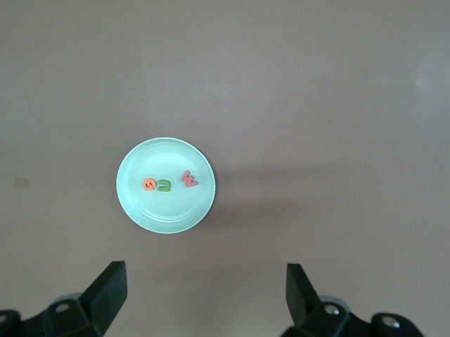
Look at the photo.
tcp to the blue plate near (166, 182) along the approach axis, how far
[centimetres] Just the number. 39.9
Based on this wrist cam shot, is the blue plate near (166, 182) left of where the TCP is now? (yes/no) yes
